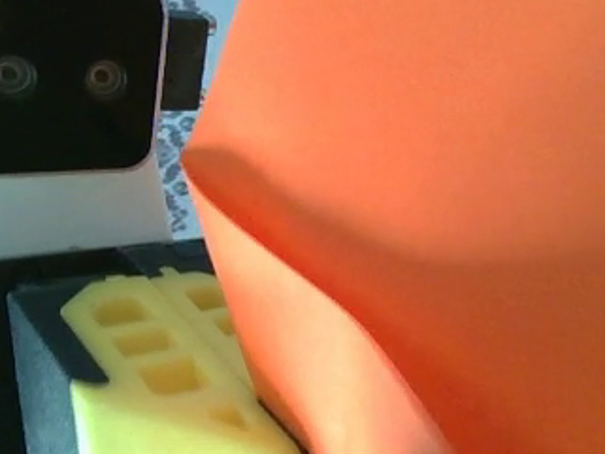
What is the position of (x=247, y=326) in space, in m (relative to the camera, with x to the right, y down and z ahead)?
(-0.008, 0.015, 0.115)

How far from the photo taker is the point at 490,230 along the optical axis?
0.096 metres

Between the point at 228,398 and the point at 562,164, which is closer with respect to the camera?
the point at 562,164

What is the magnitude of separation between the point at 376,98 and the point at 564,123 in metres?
0.025

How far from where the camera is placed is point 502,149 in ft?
0.311

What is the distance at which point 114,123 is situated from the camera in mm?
168

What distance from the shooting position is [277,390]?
11.3cm

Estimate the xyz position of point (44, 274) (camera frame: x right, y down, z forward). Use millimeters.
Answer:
(-54, 10, 165)

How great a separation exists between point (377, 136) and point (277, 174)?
0.017 meters

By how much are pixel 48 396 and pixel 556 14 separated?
0.102 metres

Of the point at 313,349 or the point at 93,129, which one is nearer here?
the point at 313,349

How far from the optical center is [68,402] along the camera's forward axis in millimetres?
122

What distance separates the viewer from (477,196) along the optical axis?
9.6 centimetres

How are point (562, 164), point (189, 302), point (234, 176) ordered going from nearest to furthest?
point (562, 164) → point (234, 176) → point (189, 302)

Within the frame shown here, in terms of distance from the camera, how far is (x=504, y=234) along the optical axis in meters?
0.095

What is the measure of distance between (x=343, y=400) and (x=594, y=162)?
0.045 metres

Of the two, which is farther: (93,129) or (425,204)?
(93,129)

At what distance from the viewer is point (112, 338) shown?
0.441 ft

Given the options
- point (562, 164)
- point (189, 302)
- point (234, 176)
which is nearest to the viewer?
point (562, 164)

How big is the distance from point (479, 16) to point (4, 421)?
131mm

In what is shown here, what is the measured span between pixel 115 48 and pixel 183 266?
48mm

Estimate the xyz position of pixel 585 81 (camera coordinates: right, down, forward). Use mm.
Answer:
(36, -19, 92)

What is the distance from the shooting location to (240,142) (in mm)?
112
